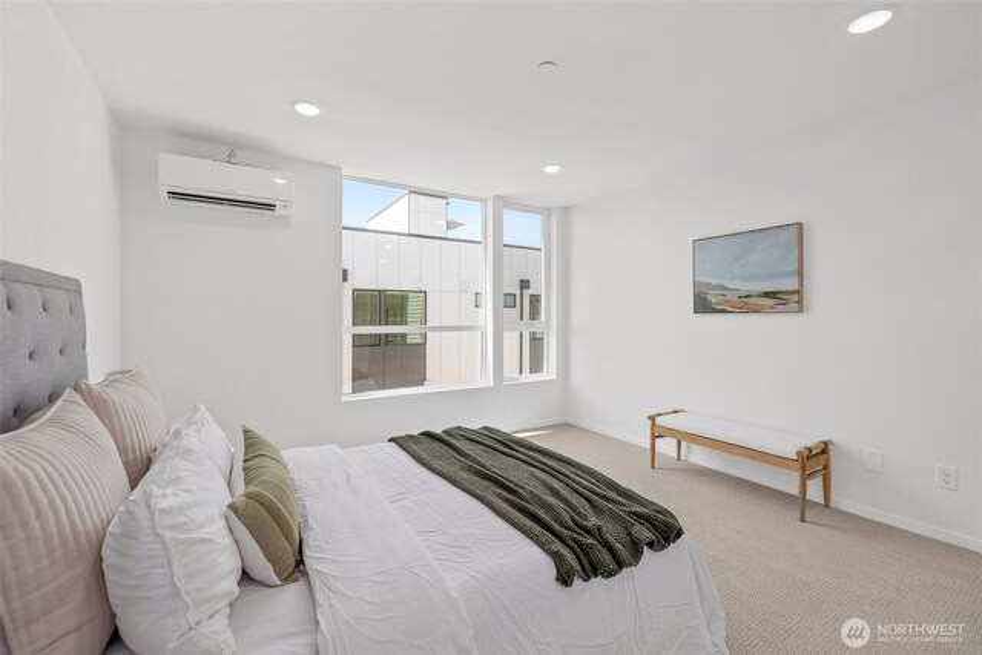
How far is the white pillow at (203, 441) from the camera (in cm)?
161.5
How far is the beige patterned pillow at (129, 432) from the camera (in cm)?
143.5
